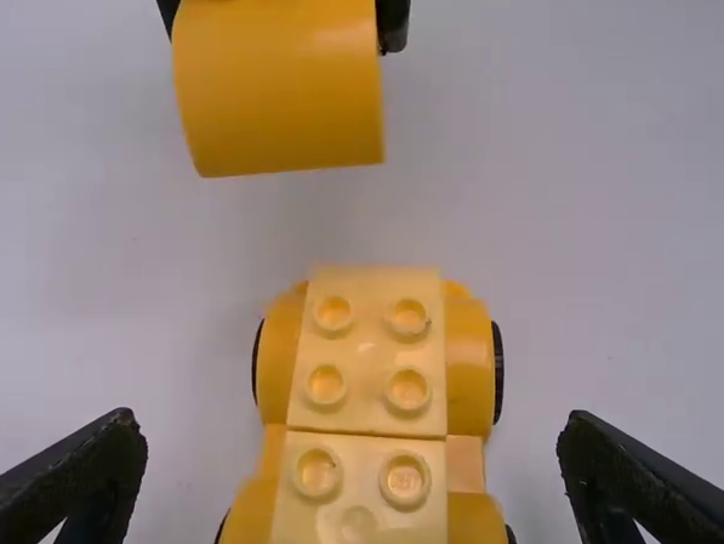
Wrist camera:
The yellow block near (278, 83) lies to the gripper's left.
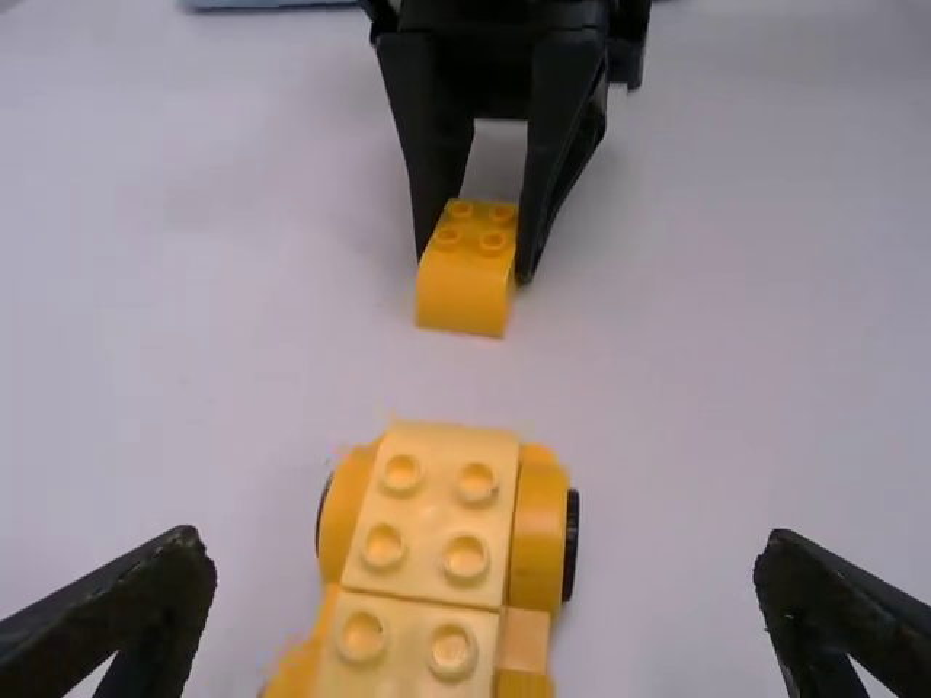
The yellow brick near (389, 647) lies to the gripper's left.
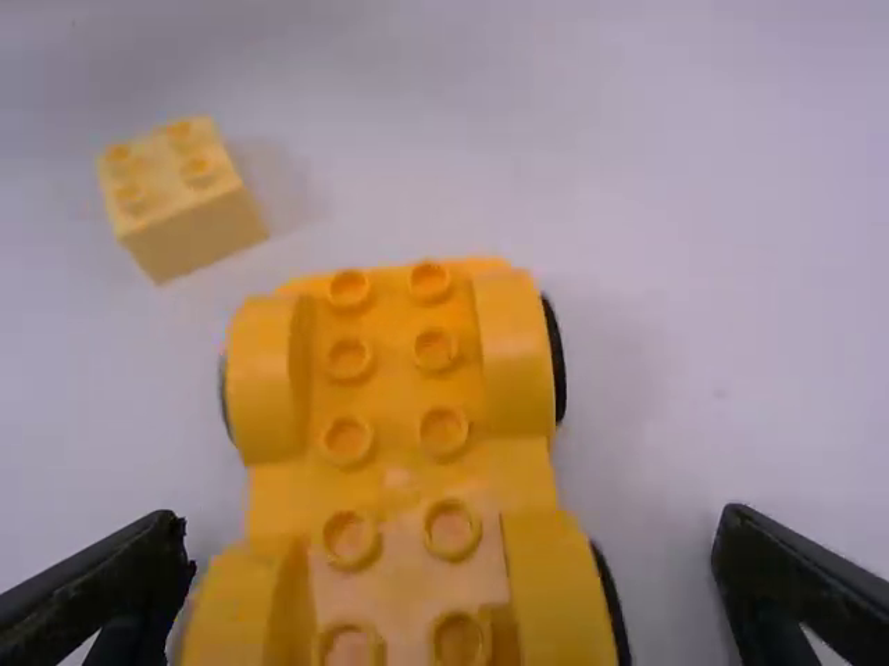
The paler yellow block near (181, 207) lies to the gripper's left.
